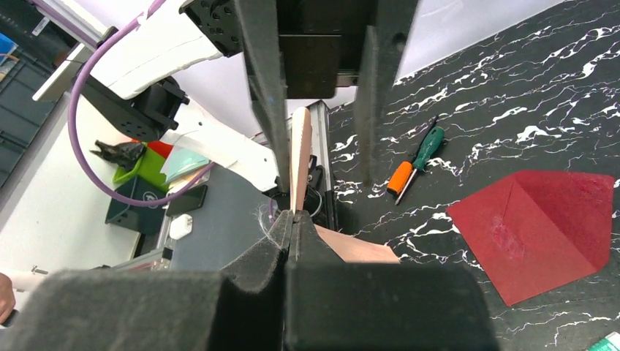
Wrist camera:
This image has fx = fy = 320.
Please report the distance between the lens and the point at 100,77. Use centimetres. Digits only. 37
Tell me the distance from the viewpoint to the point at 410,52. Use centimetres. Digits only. 72
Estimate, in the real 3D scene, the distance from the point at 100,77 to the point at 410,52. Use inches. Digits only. 24
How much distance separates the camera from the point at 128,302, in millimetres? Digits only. 31
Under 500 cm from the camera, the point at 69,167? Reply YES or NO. YES
